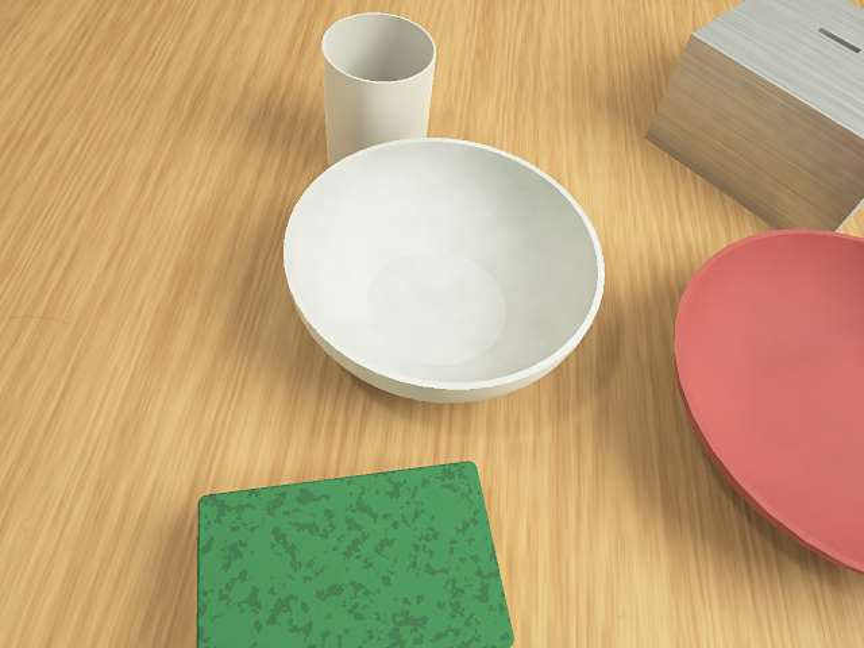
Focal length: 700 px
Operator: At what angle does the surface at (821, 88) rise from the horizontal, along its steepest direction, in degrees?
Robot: 0°.
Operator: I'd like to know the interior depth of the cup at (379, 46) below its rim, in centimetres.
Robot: 6.6 centimeters.
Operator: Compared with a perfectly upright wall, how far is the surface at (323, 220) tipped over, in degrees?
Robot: 28°.
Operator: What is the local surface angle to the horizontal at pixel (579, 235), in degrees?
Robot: 82°.
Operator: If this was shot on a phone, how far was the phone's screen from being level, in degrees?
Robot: 34°.
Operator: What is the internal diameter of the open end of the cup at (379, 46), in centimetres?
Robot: 5.5 centimeters.
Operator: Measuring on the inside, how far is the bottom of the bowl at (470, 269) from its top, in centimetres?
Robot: 4.5 centimeters.
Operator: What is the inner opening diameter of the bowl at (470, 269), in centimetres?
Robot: 13.9 centimeters.
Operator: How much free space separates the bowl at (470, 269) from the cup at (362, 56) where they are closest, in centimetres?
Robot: 1.1 centimeters.
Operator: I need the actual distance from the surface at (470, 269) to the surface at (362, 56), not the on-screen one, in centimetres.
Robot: 13.3 centimeters.
